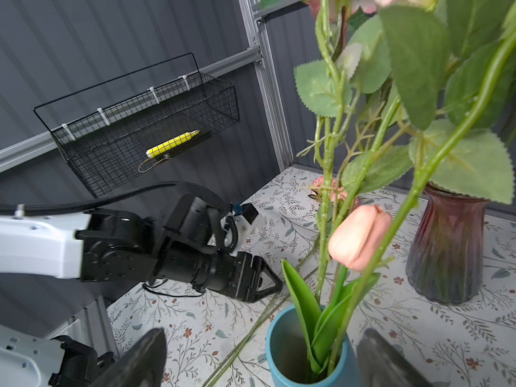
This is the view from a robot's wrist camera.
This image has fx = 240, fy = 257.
Measured horizontally, which side edge of the photo is a longer distance from the vase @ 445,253: left or right?
(A) left
(B) right
=> A
Would moving the gripper left in the camera's view bring it closer to the vase?
(A) no
(B) yes
=> A
With a depth crop keeping only points closer than some threshold, which of the vase or the pale rose @ 356,239 could be kept while the other is removed?
(A) the pale rose
(B) the vase
=> A
Should the photographer's focus distance for the pale rose @ 356,239 be set nearer or farther compared with that for the vase?
(A) farther
(B) nearer
=> B
